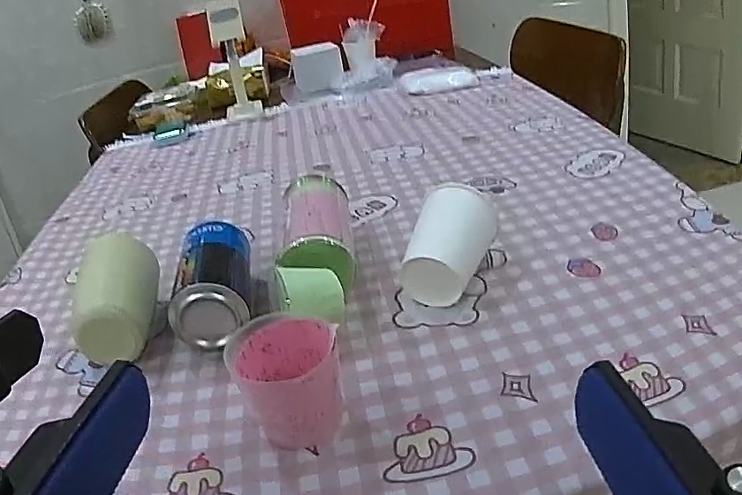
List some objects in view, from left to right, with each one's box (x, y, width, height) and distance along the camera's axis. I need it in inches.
1. brown wooden chair: [79, 80, 70, 84]; 42.0 in
2. blue beverage can: [168, 220, 84, 131]; 15.4 in
3. pink plastic cup: [224, 314, 118, 136]; 13.5 in
4. pale green cup: [274, 266, 71, 59]; 15.3 in
5. pink and green can: [276, 172, 79, 122]; 17.1 in
6. white tissue box: [292, 42, 51, 52]; 44.0 in
7. white paper cup: [343, 35, 34, 37]; 44.1 in
8. white paper cup: [400, 184, 98, 123]; 16.8 in
9. brown wooden chair: [510, 17, 115, 116]; 38.7 in

